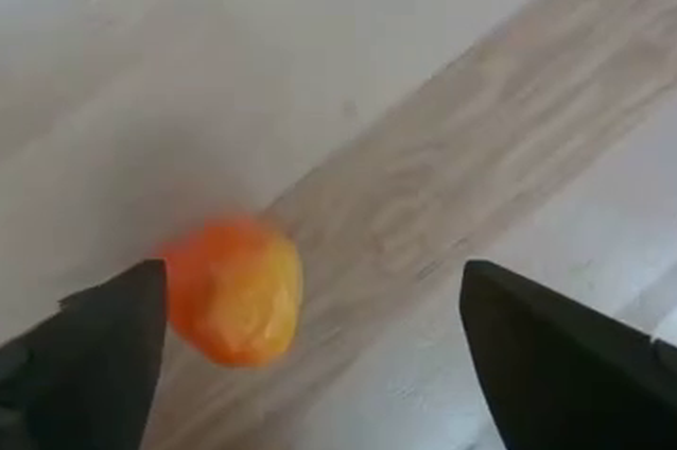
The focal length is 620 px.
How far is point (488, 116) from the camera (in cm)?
15.1
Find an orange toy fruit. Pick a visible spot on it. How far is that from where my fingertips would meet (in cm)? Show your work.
Where the fingertips would meet: pixel (325, 287), depth ≈ 11.0 cm
Orange toy fruit: pixel (233, 265), depth ≈ 11.8 cm
Ahead = object depth - fingertip depth = 11.8 - 11.0 = 0.8 cm
Right of the fingertips ≈ -1.7 cm
Down from the fingertips ≈ -0.3 cm
Distance = √(ahead² + right² + down²) = √(0.8² + (-1.7)² + (-0.3)²) = 1.9 cm
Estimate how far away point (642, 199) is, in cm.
16.7
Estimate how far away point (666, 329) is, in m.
0.178
